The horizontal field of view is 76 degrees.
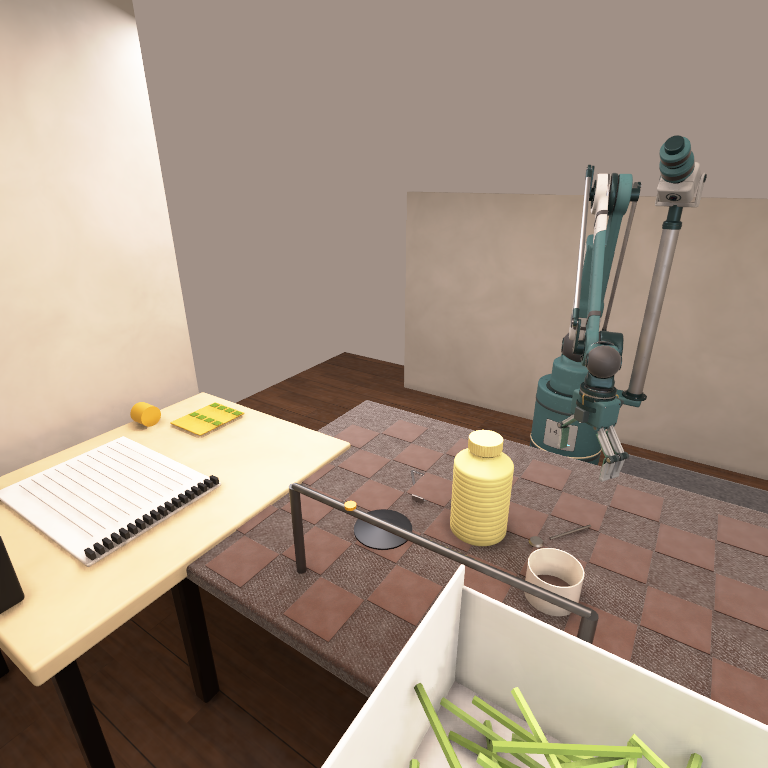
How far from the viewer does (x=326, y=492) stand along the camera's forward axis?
168.0cm

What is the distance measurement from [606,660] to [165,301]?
2.210 m

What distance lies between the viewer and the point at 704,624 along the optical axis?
3.876 feet

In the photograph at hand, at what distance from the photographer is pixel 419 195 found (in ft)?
11.800

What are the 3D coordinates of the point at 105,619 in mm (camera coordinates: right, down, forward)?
(-680, 575, 1187)

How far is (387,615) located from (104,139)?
2031 mm

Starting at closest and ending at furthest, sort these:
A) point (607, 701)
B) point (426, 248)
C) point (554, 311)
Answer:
point (607, 701) < point (554, 311) < point (426, 248)

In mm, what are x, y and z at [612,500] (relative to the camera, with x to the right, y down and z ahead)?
(765, 390, 1628)

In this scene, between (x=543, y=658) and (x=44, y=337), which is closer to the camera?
(x=543, y=658)

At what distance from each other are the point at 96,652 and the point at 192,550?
976mm

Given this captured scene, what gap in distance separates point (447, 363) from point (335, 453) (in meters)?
2.230

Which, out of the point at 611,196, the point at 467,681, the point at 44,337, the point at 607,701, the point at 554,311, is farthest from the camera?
the point at 554,311

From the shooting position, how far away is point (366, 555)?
1.403m

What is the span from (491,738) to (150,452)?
59.40 inches

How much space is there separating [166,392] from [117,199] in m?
0.896

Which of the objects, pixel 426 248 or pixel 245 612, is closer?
pixel 245 612

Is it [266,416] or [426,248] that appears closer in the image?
[266,416]

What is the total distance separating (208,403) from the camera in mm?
2286

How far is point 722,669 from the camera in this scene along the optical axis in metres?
1.075

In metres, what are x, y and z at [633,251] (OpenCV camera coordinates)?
(1.517, -0.806, 2.958)

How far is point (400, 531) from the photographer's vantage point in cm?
107.1

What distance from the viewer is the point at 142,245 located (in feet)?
7.030

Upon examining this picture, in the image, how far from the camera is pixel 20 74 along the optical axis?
65.31 inches
